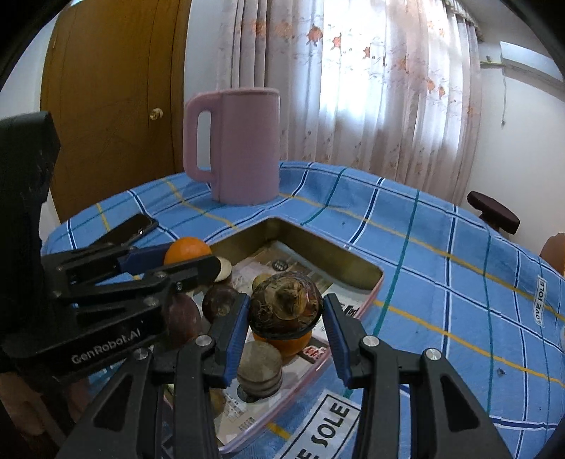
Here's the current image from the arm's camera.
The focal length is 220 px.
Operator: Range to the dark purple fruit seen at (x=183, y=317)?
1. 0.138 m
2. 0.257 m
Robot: 1
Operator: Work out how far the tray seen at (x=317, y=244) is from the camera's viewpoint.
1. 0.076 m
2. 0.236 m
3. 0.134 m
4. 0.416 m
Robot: 2
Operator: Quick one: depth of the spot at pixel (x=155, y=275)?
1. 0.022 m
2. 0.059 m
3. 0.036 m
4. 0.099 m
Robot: 4
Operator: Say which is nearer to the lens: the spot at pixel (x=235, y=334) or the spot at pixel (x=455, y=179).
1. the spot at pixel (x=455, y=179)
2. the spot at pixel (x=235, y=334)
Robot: 2
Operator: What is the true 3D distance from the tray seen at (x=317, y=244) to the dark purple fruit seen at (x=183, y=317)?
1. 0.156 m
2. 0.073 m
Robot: 1
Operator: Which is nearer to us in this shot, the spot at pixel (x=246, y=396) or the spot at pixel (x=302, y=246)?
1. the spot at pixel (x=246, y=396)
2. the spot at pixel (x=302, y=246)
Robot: 1
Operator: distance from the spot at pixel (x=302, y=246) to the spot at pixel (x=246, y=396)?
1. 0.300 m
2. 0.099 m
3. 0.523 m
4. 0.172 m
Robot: 4
